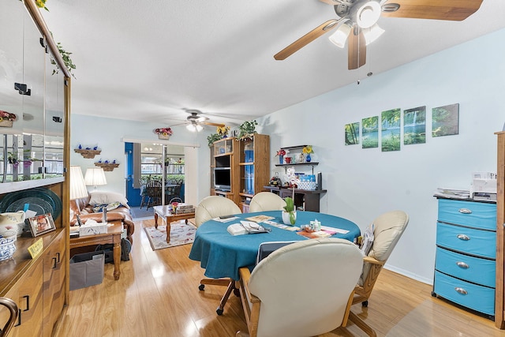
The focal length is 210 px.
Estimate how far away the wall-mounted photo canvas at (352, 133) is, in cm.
310.0
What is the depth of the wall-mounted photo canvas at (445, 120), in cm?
226.4
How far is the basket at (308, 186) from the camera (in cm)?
351.4
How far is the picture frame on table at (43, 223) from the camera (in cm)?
152.8
